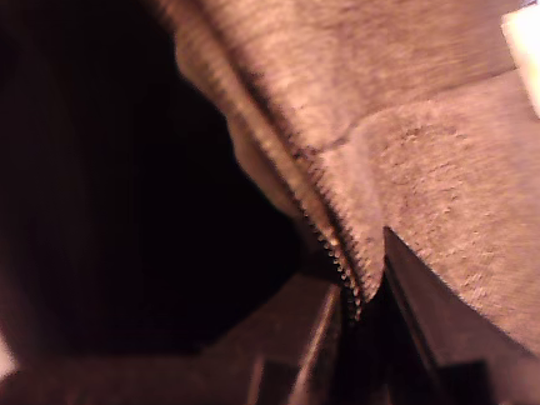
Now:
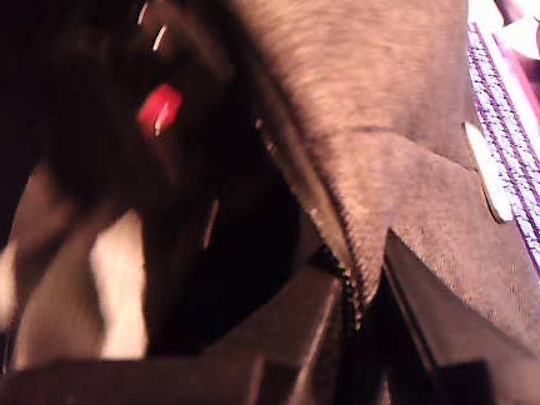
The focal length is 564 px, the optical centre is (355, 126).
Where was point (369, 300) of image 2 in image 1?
moved
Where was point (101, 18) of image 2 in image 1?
moved
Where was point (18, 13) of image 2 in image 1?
moved
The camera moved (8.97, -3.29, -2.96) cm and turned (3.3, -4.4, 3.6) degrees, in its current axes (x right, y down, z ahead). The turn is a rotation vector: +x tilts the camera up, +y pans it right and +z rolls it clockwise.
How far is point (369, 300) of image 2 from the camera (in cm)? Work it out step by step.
In image 1: it moved, so can't triangulate
Estimated depth ≈ 10.4 cm
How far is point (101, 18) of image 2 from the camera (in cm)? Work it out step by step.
In image 1: it moved, so can't triangulate
Estimated depth ≈ 14.4 cm
